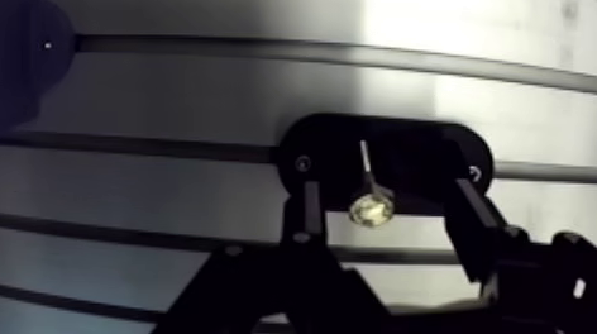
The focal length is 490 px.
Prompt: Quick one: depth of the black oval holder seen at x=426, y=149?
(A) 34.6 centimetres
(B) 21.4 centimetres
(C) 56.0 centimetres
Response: B

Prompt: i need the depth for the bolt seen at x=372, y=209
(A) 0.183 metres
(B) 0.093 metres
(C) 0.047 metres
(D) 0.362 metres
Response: A

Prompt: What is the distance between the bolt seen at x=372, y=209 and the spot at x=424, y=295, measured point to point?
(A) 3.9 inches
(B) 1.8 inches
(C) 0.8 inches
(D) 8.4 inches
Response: A

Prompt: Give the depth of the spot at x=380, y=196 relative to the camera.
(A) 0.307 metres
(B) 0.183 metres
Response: B

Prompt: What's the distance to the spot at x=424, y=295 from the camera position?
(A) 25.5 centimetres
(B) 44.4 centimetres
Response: A

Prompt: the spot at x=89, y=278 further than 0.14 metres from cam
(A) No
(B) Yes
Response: B

